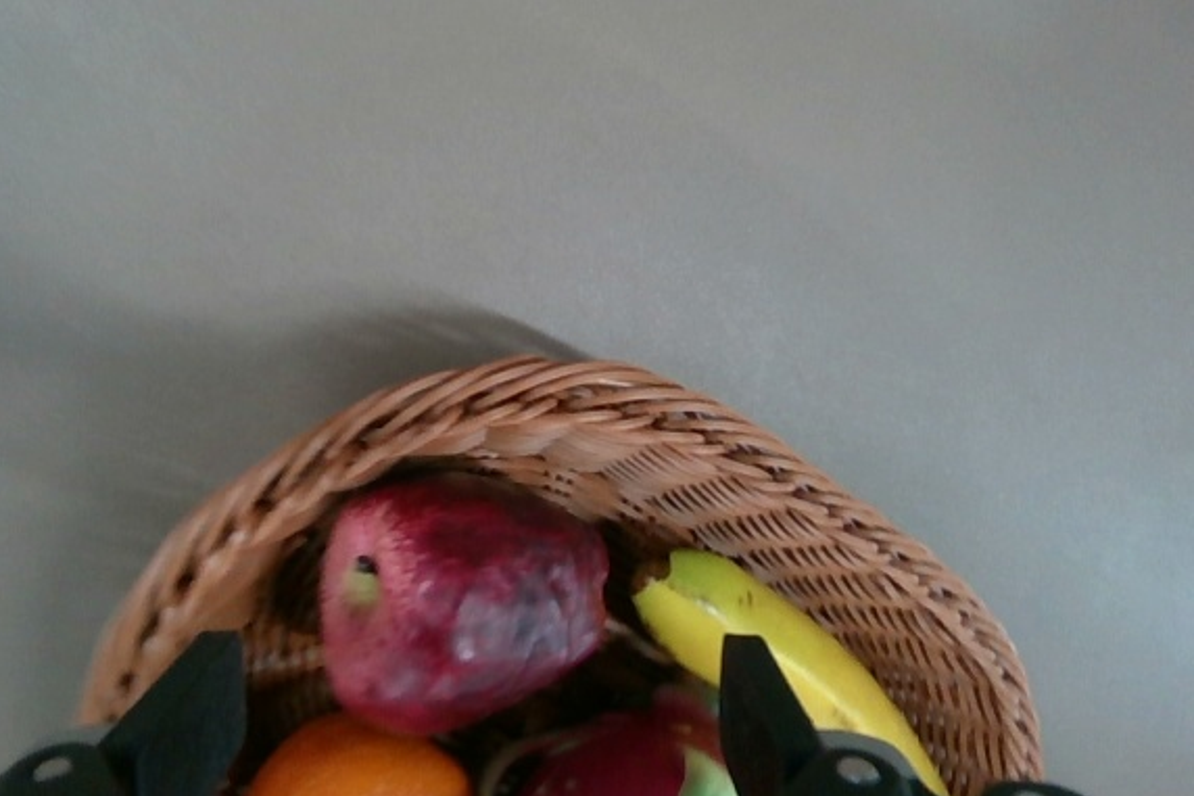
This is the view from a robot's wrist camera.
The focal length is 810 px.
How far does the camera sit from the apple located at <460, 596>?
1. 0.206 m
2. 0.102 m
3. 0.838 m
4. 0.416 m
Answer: 1
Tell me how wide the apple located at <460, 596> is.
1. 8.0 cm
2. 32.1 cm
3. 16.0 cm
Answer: 1
